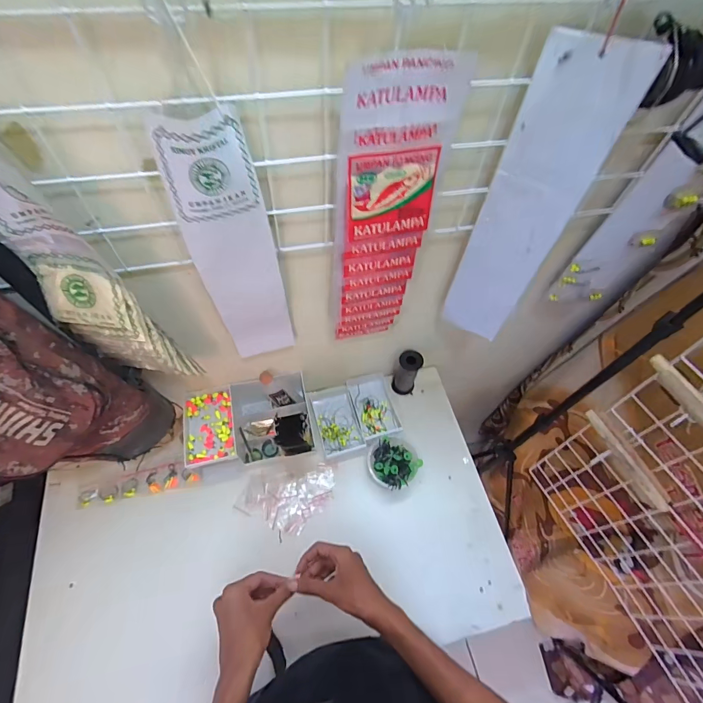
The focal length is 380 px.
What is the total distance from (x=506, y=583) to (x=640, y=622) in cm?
43.2

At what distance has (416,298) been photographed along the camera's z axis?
2.179 feet

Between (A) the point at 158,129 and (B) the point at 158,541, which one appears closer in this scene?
(A) the point at 158,129

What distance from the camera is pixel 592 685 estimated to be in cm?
107.3

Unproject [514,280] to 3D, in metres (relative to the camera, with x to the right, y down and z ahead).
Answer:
(0.231, -0.101, 0.543)

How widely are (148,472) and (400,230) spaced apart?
25.70 inches

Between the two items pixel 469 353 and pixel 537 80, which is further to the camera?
pixel 469 353

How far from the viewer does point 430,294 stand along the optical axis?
659 mm

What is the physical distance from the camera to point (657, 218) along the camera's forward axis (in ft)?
1.788

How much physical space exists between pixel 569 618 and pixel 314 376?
1.057m

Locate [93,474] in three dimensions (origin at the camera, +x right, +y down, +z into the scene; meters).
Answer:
(-0.494, 0.236, 0.732)

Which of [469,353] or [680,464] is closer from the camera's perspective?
[680,464]

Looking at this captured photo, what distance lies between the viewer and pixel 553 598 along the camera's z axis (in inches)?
46.37

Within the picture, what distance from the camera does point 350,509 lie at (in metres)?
0.723

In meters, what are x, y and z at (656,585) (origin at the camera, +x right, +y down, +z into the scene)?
(0.608, 0.466, 0.762)

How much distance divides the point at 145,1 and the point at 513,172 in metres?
0.364

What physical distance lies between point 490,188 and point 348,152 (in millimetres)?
190

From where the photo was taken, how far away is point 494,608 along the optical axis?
0.656 m

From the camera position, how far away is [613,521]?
31.62 inches

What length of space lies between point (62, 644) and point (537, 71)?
99.2cm

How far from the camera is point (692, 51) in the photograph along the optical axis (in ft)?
1.117

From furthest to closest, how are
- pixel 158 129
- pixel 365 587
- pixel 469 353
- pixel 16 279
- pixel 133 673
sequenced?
1. pixel 469 353
2. pixel 133 673
3. pixel 365 587
4. pixel 16 279
5. pixel 158 129

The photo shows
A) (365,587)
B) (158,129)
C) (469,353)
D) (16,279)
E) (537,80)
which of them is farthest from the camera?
(469,353)
